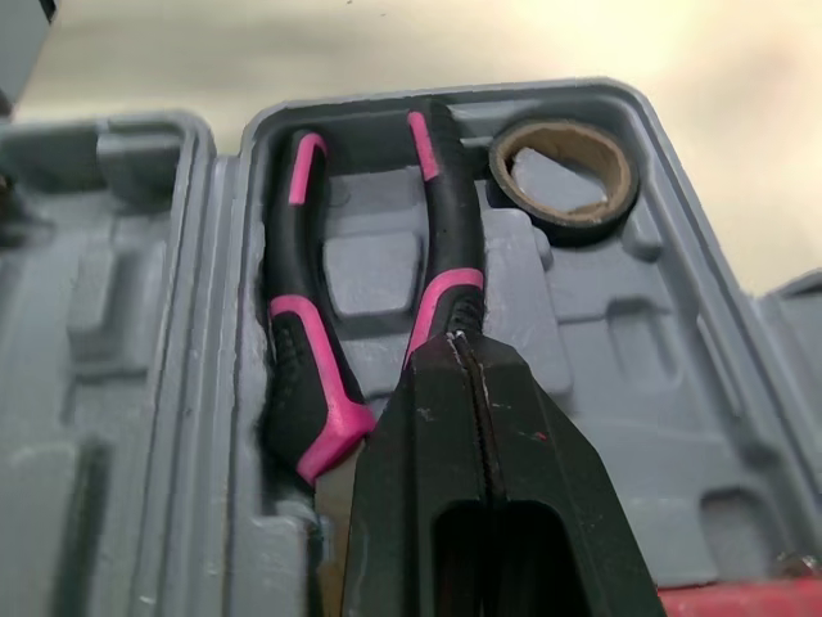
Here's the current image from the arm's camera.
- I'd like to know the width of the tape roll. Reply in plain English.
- Width-wise, the tape roll comes in at 1.6 in.
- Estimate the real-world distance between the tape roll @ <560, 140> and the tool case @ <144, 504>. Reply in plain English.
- The tape roll @ <560, 140> and the tool case @ <144, 504> are 5.5 in apart.
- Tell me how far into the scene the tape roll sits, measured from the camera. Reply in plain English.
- The camera sees the tape roll at a depth of 5.8 in.
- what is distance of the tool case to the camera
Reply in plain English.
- The camera is separated from the tool case by 3.7 in.
